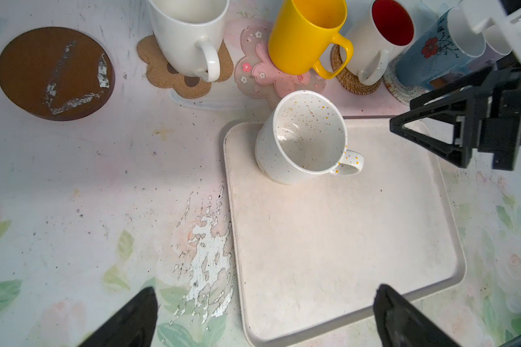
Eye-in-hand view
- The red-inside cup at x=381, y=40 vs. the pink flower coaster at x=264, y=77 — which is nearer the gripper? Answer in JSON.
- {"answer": "pink flower coaster"}
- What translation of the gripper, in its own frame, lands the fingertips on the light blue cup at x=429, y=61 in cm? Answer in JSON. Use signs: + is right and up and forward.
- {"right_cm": 26.2, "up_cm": 6.1, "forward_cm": 32.2}
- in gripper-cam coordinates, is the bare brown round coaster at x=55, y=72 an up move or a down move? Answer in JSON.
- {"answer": "up"}
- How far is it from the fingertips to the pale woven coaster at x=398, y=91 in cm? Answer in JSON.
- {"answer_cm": 44.6}
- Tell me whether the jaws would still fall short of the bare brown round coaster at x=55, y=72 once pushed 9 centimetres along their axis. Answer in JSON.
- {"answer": true}
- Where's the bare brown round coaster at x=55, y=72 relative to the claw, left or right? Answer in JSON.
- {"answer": "left"}
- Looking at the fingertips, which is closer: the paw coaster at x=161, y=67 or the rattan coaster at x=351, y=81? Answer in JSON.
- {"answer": "paw coaster"}
